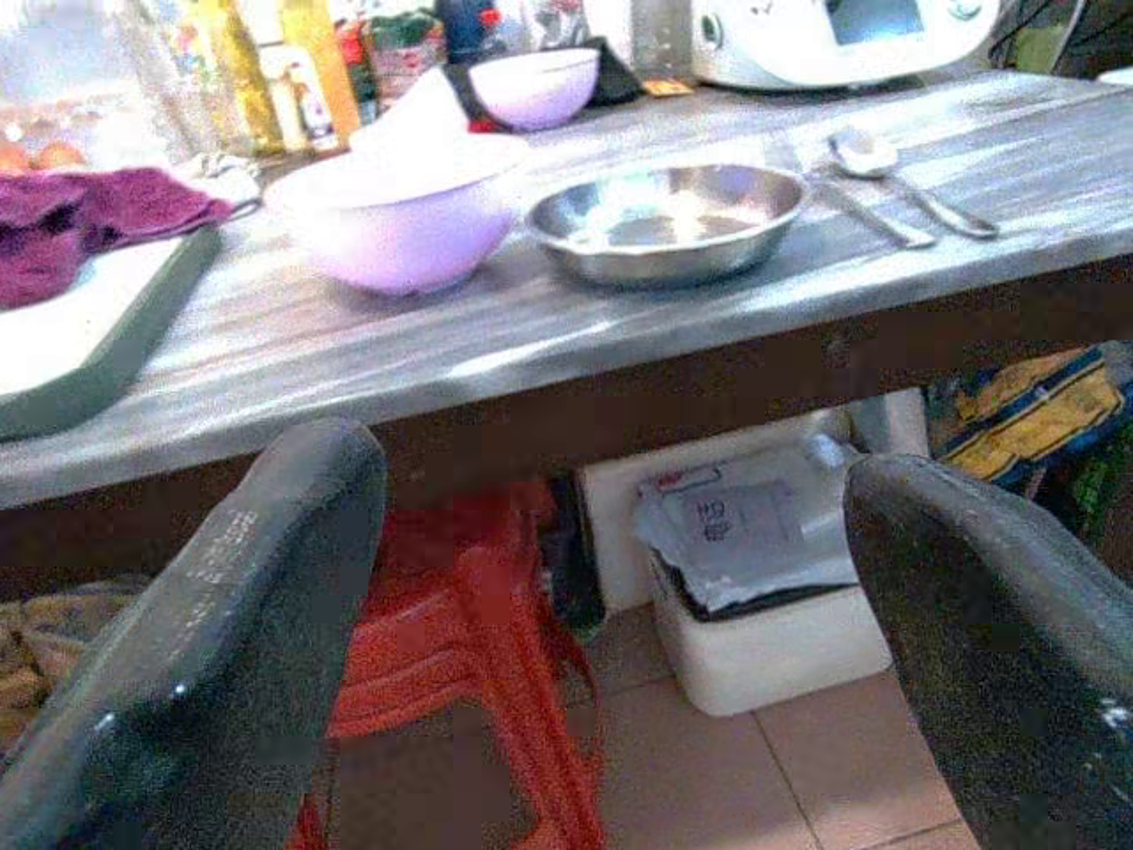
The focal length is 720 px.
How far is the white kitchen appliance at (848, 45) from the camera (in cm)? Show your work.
Actual size ≈ 29.0 cm
Endpoints: (693, 45), (979, 45)
Size in pixels = 979 - 693 = 286 px
Depth = focal length × actual size / size in pixels = 720 × 29.0 / 286 = 73.0 cm
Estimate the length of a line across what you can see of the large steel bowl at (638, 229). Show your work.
Actual size ≈ 13.2 cm
Endpoints: (536, 239), (795, 216)
Size in pixels = √((795 - 536)² + (239 - 216)²) = 260 px
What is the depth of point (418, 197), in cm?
34.8
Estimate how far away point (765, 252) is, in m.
0.366
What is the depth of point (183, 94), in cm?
71.2
